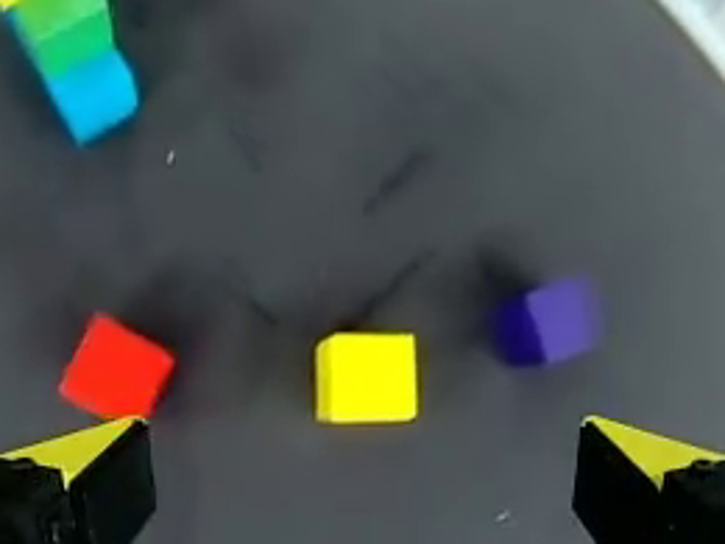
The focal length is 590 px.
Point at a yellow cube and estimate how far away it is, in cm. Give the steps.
Position in the image: (363, 372)
Opposite edges: (366, 333), (366, 422)
Size in the image = 422 - 333 = 89 px
Physical size ~ 3.2 cm
Distance from the camera = focal length * physical size / size in the image = 590 * 3.2 / 89 = 21.2 cm
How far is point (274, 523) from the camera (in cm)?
20.3
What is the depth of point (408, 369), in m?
0.206
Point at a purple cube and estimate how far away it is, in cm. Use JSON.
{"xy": [545, 325], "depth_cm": 22.8}
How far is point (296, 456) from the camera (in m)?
0.214
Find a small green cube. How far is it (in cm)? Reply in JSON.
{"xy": [62, 18], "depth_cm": 17.8}
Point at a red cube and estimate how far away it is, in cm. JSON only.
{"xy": [118, 378], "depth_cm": 17.6}
